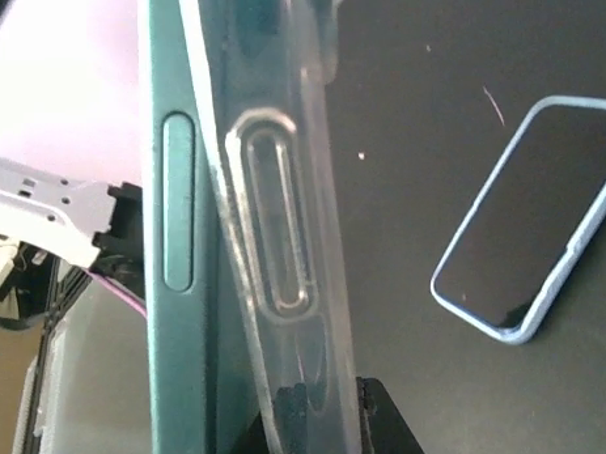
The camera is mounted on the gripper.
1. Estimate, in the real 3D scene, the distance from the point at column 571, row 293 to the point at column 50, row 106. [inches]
About 26.6 in, straight-line.
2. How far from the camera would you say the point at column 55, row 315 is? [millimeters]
Somewhere near 986 mm.
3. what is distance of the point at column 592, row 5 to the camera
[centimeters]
It's roughly 34.4 cm from the lens.
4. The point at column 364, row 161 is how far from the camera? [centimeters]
The depth is 46.3 cm.
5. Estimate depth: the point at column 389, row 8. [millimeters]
533 mm from the camera.
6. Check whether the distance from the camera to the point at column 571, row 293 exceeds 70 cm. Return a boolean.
False
